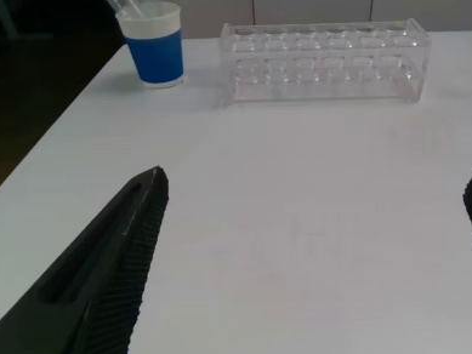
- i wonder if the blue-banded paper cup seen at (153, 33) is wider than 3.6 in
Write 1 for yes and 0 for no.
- 0
